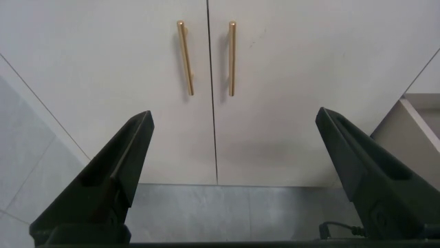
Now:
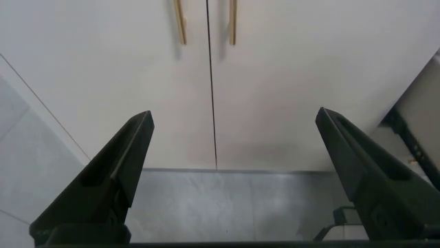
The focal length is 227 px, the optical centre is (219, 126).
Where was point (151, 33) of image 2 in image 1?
[165, 86]
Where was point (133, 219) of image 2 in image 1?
[143, 229]
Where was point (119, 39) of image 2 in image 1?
[139, 90]
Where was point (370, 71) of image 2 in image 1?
[348, 112]
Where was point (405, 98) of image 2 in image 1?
[380, 131]
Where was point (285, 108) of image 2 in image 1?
[277, 139]
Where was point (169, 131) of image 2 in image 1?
[177, 156]
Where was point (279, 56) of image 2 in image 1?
[270, 103]
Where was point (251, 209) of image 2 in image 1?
[249, 219]
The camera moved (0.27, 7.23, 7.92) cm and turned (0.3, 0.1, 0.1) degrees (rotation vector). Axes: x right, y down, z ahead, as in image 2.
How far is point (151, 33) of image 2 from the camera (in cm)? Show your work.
Match in image 1: (165, 86)
Lens distortion: small
Corrected for the turn = (165, 86) rotated by (-0.3, -0.1, -0.1) degrees = (165, 87)
Disparity in y = 87 - 33 = 54 px
Pixels from centre = 87 - 126 = -39 px
Depth = (focal length * move down - pixels from centre * move ahead) / disparity = (227 * 7.23 - (-39) * 7.92) / 54 = (1641.21 - (-308.88)) / 54 = 1950.09 / 54 = 36.1 cm
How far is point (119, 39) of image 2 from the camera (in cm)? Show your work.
Match in image 1: (139, 90)
Lens distortion: small
Corrected for the turn = (139, 90) rotated by (-0.3, -0.1, -0.1) degrees = (139, 91)
Disparity in y = 91 - 39 = 52 px
Pixels from centre = 91 - 126 = -35 px
Depth = (focal length * move down - pixels from centre * move ahead) / disparity = (227 * 7.23 - (-35) * 7.92) / 52 = (1641.21 - (-277.2)) / 52 = 1918.41 / 52 = 36.9 cm
